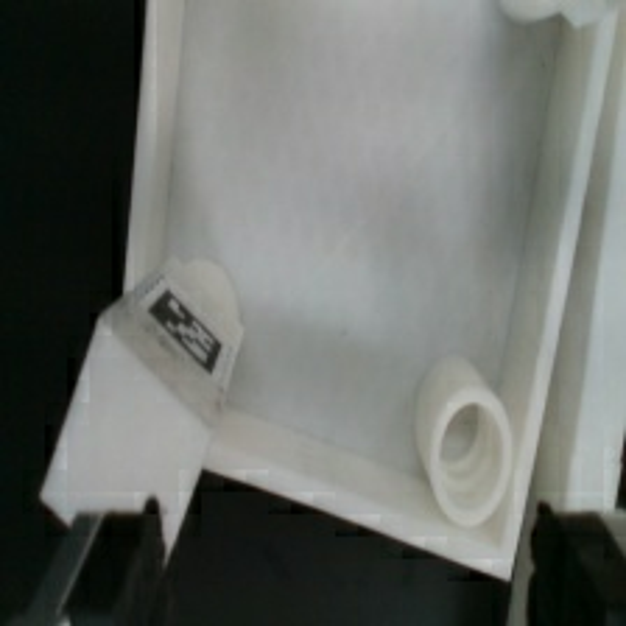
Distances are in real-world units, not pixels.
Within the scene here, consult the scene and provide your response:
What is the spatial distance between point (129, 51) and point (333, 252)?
96 millimetres

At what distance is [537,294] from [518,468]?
41 mm

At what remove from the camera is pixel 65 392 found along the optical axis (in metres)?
0.20

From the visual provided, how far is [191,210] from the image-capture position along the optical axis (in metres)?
0.19

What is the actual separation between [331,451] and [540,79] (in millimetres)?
127

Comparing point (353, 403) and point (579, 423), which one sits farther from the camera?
point (353, 403)

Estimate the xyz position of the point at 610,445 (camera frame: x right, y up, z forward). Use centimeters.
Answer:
(11.3, -3.0, 17.1)

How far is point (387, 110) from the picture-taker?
7.47 inches

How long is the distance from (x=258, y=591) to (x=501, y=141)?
162 mm

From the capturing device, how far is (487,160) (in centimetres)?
19.4

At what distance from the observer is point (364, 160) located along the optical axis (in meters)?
0.19

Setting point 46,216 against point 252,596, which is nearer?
point 46,216

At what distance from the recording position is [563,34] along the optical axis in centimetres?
18.1

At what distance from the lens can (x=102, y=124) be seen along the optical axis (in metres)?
0.18

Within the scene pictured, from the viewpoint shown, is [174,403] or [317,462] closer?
[174,403]

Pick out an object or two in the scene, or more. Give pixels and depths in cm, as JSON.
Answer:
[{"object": "slab", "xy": [336, 224], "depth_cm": 19.3}, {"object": "round corner socket", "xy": [465, 442], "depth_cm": 19.0}]

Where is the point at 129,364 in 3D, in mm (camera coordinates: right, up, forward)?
(-42, -7, 98)

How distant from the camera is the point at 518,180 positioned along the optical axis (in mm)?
194
